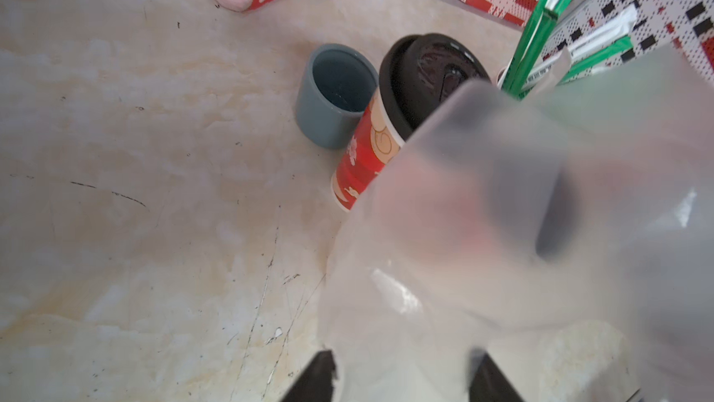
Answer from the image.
The Euclidean distance from the gripper fingertips to the short grey-blue cup is 28.1 cm.
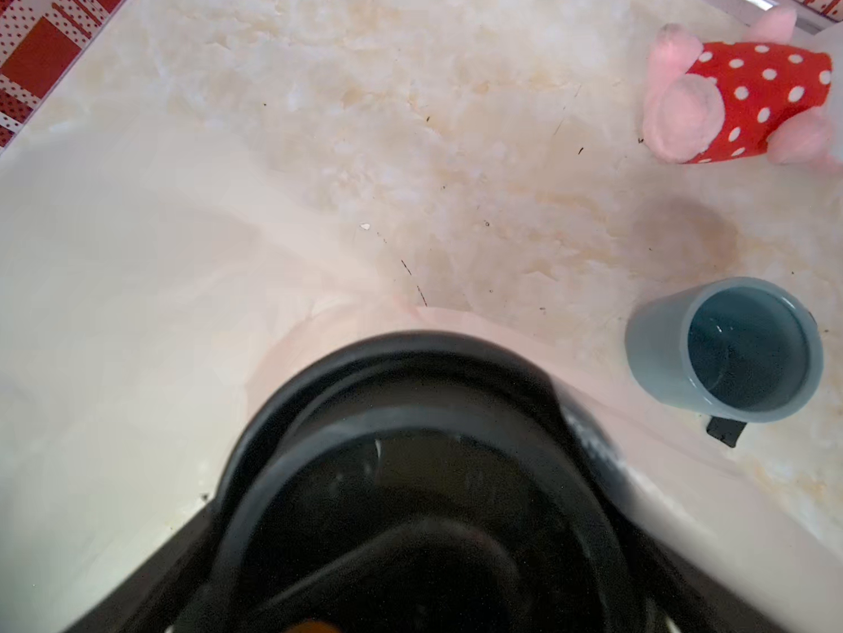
The Euclidean distance from the gripper fingertips to the short grey-blue cup is 28.0 cm.
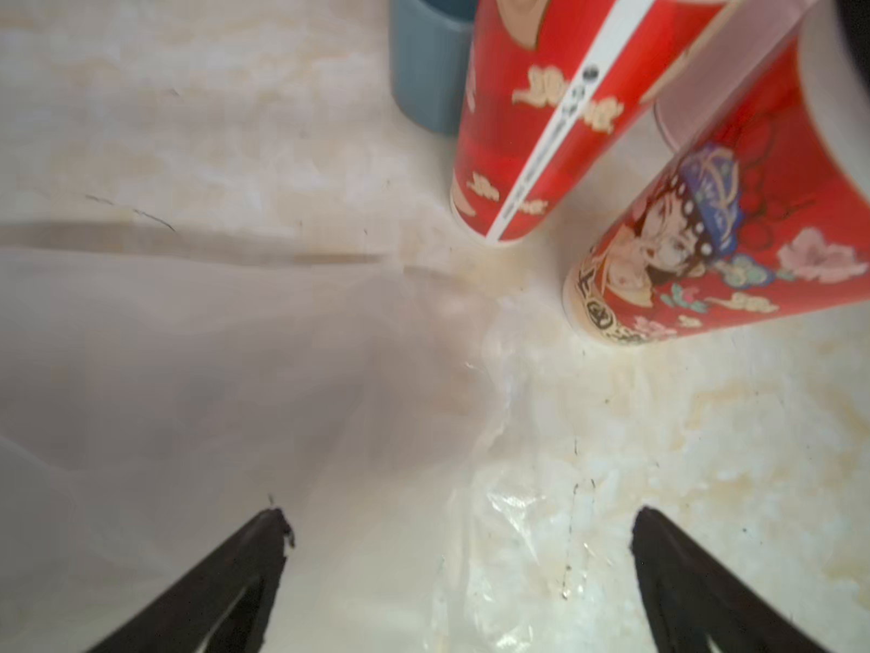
The Euclidean distance from the gripper fingertips to the short grey-blue cup is 20.0 cm.
